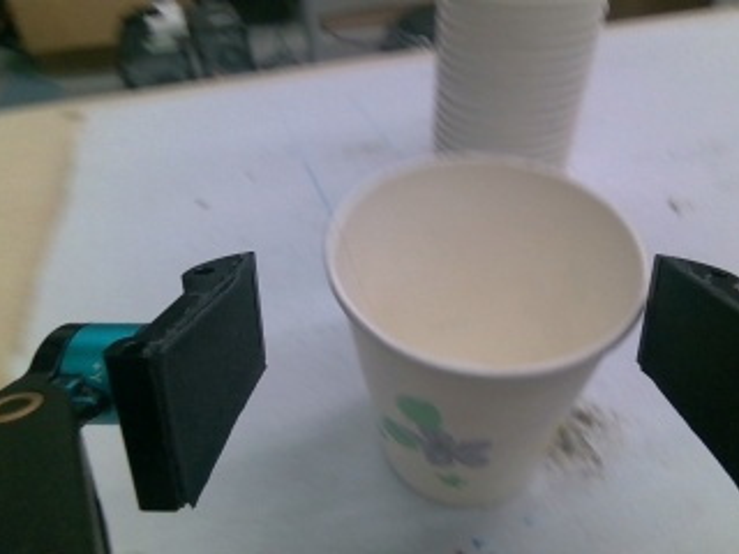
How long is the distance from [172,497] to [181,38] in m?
1.513

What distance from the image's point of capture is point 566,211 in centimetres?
11.8

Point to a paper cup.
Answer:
(483, 335)

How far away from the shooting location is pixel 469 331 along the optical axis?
14.7cm

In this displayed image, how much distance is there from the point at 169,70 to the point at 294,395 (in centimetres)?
136.0

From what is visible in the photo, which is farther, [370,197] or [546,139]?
[546,139]

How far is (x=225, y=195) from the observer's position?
28.0 centimetres

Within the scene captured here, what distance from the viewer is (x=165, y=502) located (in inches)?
2.84

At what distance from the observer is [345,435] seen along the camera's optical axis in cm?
16.9

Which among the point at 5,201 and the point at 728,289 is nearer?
the point at 728,289

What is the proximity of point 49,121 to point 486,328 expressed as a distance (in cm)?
35.3

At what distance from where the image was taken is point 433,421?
3.87 inches

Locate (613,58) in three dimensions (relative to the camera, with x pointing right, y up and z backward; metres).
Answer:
(0.204, 0.183, -0.404)

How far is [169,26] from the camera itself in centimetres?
136.9

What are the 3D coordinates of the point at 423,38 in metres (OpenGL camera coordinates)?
(0.125, 0.544, -1.131)

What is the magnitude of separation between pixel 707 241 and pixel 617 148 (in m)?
0.093

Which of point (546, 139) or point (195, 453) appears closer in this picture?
point (195, 453)

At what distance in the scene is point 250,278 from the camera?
0.319 ft
